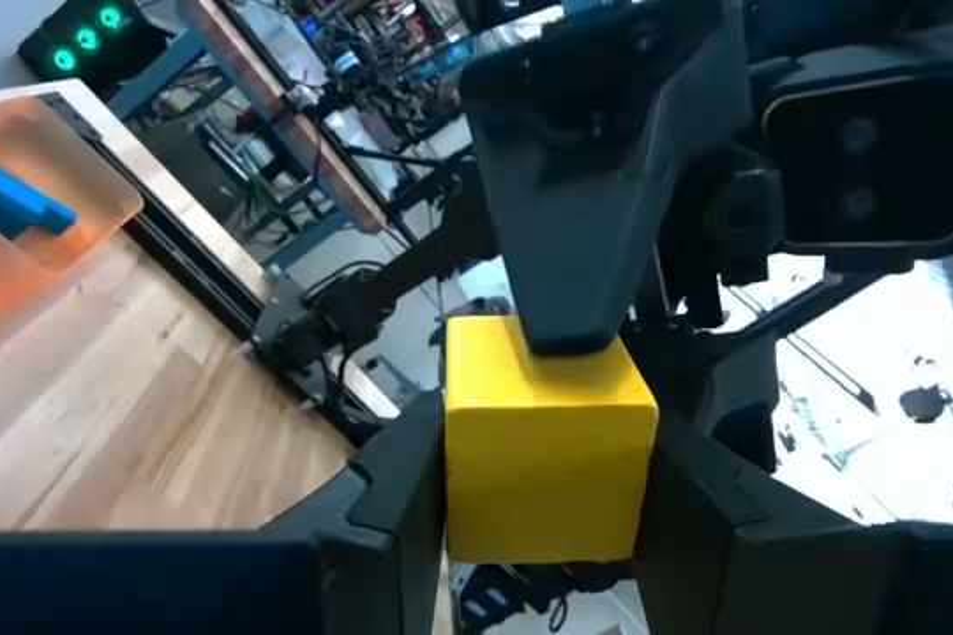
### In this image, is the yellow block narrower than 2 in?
yes

